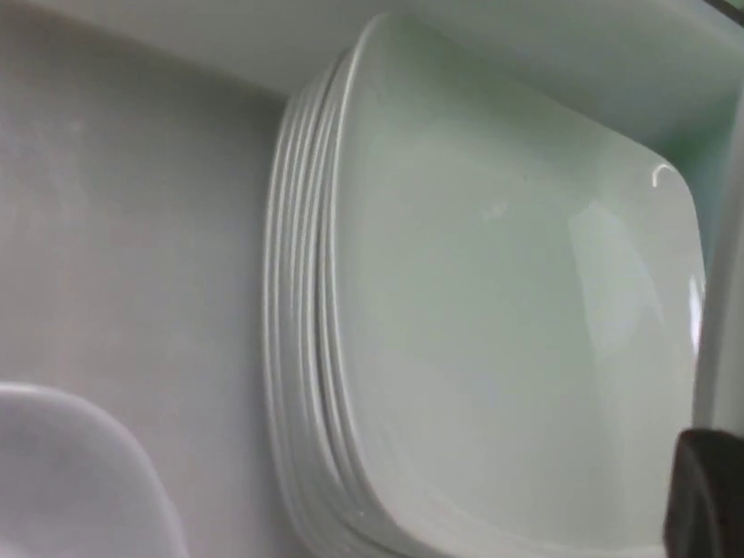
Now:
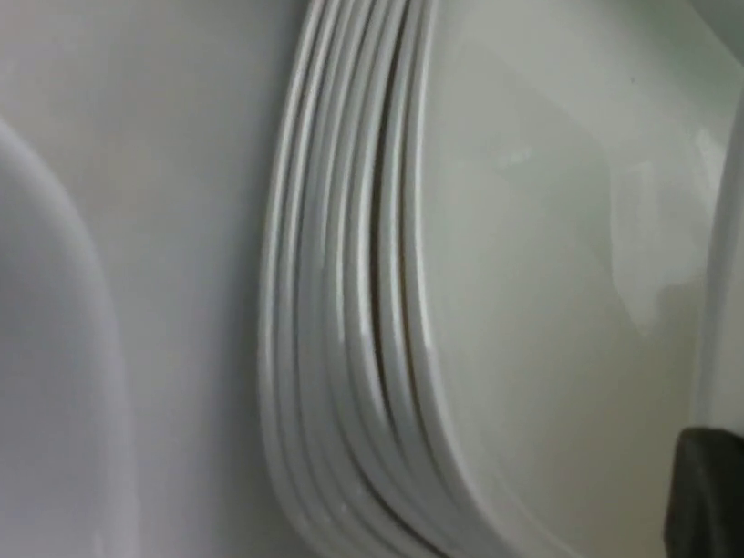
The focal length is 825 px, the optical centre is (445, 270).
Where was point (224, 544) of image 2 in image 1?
out of view
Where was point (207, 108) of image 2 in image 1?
[187, 269]
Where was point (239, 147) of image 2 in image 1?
[214, 289]
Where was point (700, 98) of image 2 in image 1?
[575, 155]
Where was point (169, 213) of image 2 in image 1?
[172, 349]
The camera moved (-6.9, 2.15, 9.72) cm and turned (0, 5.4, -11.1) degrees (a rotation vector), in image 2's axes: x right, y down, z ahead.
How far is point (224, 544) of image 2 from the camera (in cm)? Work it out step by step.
In image 1: out of view, so can't triangulate
Estimated depth ≈ 20.2 cm
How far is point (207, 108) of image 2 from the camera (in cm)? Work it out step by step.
In image 1: (187, 269)
Lens distortion: small
With the camera's turn undone = (187, 269) rotated by (0, -5.4, 11.1) degrees = (105, 210)
Parallax in x = 105 − 207 = -102 px
Pixels from centre = 105 − 445 = -340 px
Depth = (focal length × move right − pixels from centre × move ahead) / parallax = (825 × (-6.9) − (-340) × 9.72) / (-102) = (-5692.5 − (-3304.8)) / (-102) = -2387.7 / (-102) = 23.4 cm
